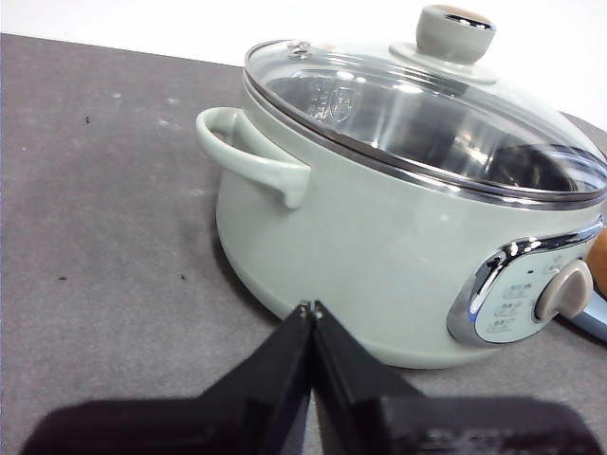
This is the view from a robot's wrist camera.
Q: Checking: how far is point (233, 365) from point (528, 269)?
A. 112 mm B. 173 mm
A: B
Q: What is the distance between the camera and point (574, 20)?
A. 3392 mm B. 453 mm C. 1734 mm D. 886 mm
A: D
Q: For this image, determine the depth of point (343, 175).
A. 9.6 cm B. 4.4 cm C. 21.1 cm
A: C
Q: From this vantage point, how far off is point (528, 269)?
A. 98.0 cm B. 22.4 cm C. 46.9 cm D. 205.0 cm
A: B
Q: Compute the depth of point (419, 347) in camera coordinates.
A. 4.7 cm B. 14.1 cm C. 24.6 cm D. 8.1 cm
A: C
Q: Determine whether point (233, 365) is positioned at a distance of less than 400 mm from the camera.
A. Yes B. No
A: A
